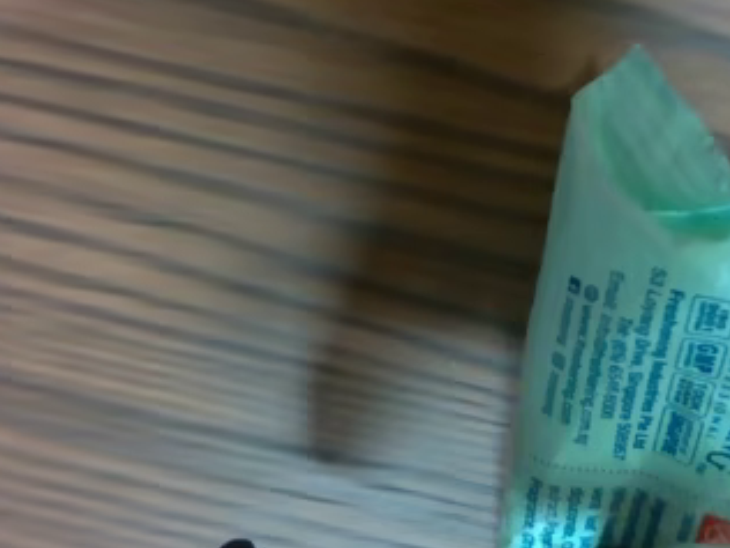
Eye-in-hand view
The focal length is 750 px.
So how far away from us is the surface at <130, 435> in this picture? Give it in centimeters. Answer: 11.7
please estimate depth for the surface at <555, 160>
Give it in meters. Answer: 0.091
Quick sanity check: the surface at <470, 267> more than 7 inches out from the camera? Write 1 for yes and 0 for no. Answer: 0
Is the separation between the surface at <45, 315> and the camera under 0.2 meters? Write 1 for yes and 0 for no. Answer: 1
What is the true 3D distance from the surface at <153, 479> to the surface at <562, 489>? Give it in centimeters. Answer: 6.4
